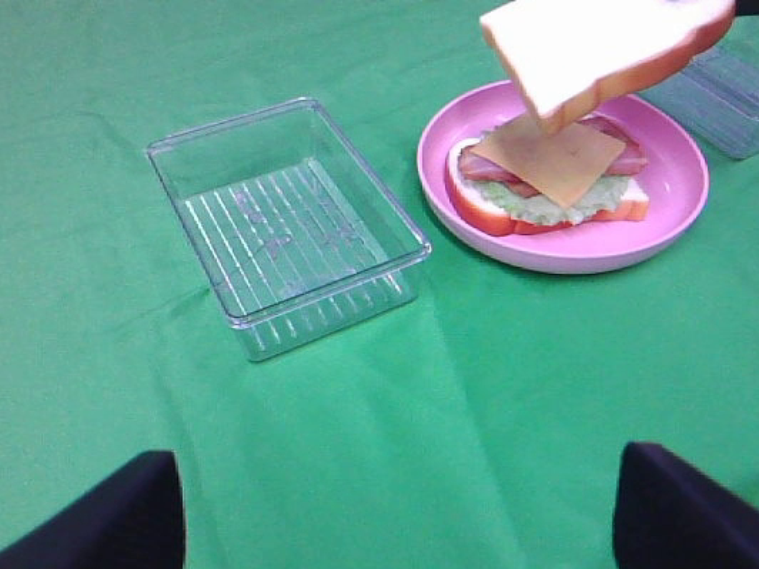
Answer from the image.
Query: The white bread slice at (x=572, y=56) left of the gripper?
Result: No
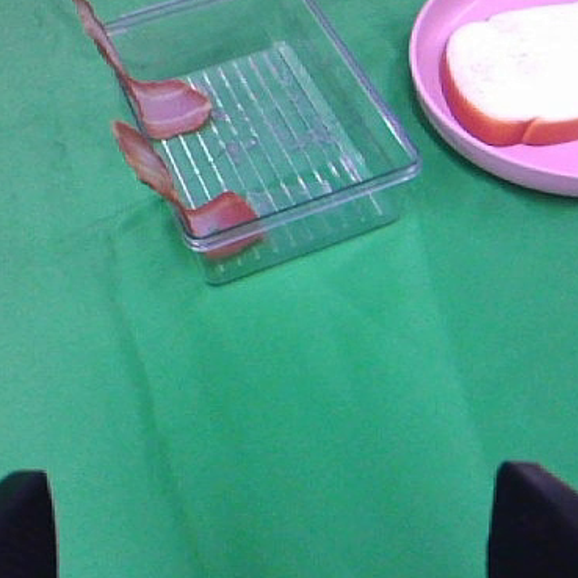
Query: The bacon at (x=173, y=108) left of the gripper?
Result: Yes
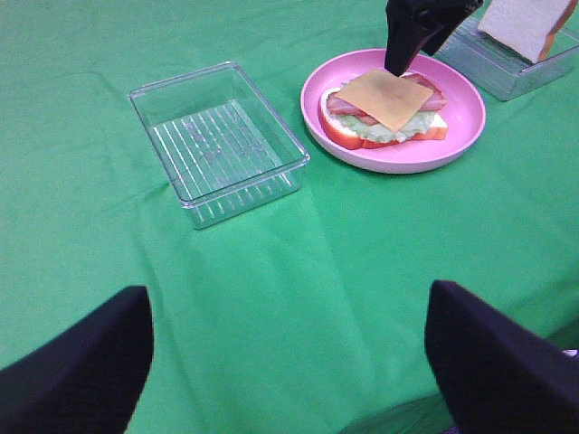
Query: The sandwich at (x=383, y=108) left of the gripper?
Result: No
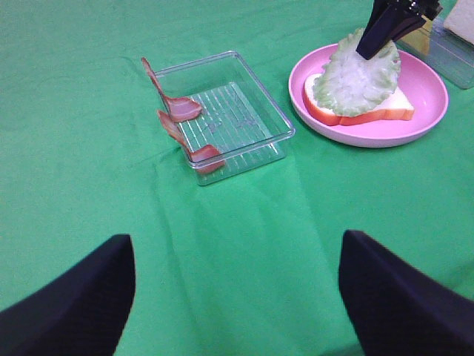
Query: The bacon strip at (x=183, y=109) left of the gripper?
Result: Yes
